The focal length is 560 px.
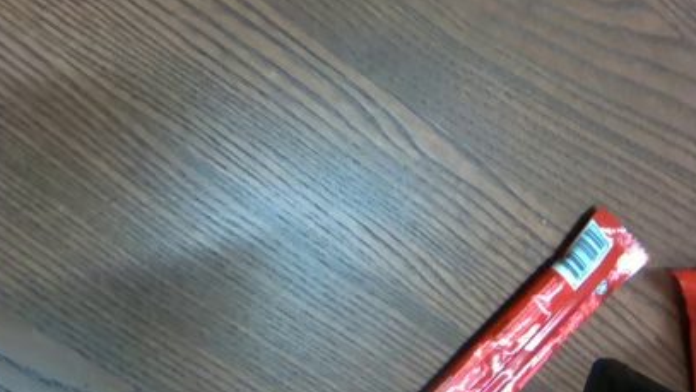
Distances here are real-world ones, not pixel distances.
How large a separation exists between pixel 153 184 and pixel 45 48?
6.6 centimetres

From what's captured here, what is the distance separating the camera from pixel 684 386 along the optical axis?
299 mm

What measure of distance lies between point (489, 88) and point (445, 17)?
0.038m

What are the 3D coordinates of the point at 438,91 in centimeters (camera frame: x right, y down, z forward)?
(4.0, -4.7, 25.7)

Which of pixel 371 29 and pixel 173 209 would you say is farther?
pixel 371 29

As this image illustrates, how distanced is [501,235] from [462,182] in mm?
31

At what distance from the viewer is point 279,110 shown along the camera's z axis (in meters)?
0.232

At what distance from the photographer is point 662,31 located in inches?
11.85

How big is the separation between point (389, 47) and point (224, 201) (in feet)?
0.327

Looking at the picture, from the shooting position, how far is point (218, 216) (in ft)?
0.728

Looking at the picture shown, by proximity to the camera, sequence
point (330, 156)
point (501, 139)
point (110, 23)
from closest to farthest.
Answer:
point (110, 23) < point (330, 156) < point (501, 139)

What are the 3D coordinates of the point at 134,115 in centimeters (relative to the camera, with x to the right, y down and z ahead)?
(-8.5, -3.2, 21.2)

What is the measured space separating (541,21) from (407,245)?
0.127 meters

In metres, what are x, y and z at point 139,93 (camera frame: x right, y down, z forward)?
(-0.083, -0.041, 0.212)

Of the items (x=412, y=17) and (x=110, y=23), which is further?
(x=412, y=17)

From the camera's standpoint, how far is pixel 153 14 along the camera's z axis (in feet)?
0.705

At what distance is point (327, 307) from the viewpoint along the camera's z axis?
9.33 inches

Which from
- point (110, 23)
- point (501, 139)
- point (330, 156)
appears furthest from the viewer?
point (501, 139)

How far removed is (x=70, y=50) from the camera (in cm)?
20.4

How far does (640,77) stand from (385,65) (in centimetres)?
13.8

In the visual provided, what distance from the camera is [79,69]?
0.205 meters

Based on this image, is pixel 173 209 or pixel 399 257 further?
pixel 399 257

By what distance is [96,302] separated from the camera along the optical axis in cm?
20.6
